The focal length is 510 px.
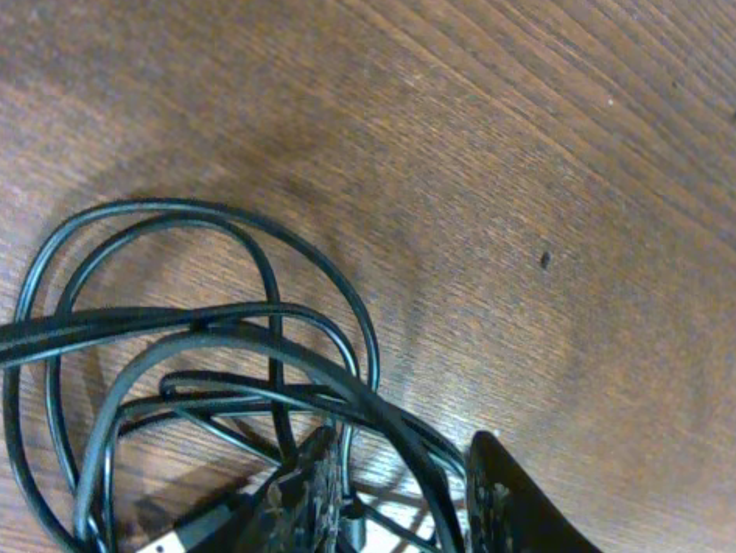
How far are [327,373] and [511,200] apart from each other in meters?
0.079

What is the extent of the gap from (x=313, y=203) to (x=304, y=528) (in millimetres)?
99

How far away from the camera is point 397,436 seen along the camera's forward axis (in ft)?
0.363

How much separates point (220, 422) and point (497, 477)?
10.6 cm

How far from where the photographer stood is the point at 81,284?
14.3cm

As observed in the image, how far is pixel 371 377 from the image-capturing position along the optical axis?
0.525 feet

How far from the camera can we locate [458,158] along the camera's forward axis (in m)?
0.150

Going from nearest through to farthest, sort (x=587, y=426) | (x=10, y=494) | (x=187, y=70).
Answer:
1. (x=187, y=70)
2. (x=10, y=494)
3. (x=587, y=426)

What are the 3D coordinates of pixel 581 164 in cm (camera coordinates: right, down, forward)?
(6.8, -3.6, 15.5)

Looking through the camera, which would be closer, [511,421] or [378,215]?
[378,215]

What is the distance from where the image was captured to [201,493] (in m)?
0.163

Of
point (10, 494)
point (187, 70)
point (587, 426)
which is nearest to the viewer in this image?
point (187, 70)

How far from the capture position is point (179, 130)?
0.454 feet

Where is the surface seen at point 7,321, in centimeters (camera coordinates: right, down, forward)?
(-9.7, 1.2, 14.5)

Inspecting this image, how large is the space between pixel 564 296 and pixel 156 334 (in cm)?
12.7

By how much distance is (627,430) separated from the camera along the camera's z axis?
0.601ft

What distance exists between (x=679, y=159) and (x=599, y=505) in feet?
0.438

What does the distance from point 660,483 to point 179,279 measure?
195mm

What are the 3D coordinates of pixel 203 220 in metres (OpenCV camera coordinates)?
(-0.045, -0.015, 0.144)

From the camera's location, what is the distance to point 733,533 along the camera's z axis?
20.5cm

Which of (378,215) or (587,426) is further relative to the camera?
(587,426)

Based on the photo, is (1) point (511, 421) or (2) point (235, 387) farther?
(1) point (511, 421)

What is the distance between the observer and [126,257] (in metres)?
0.145
